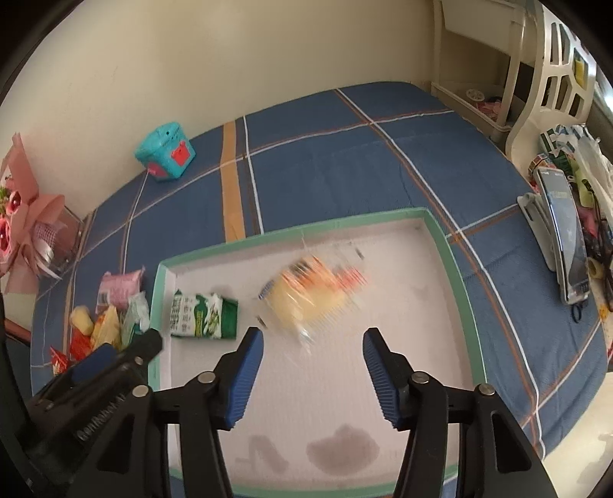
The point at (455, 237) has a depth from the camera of 21 cm.
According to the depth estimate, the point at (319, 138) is 31 cm from the camera.
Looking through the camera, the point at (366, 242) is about 22 cm away.
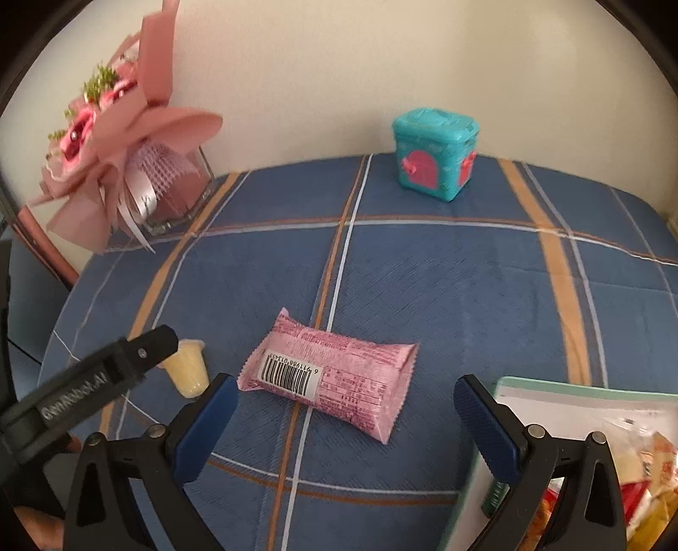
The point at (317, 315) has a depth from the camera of 20 cm.
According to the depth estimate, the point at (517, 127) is 25 cm from the camera.
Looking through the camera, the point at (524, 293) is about 18 cm away.
